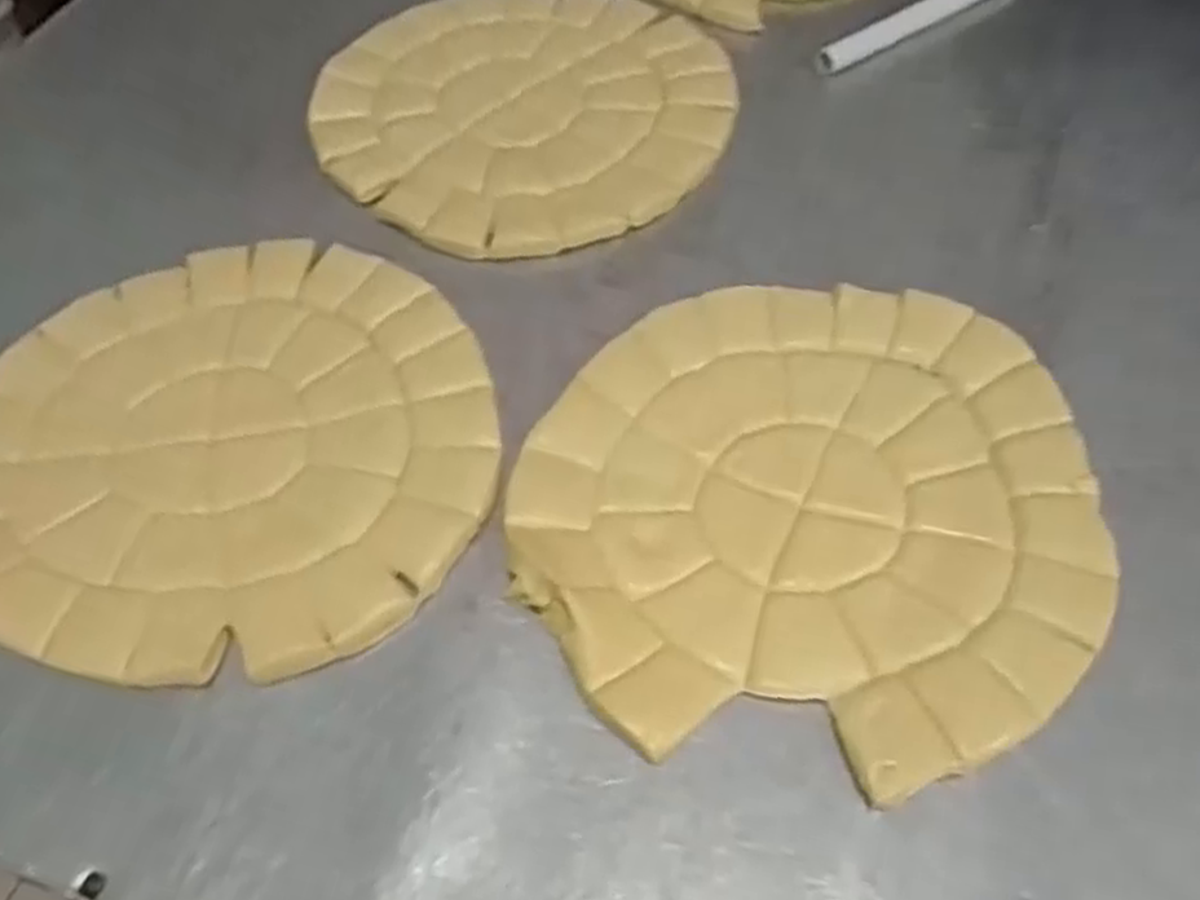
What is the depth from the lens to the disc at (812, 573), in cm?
52.9
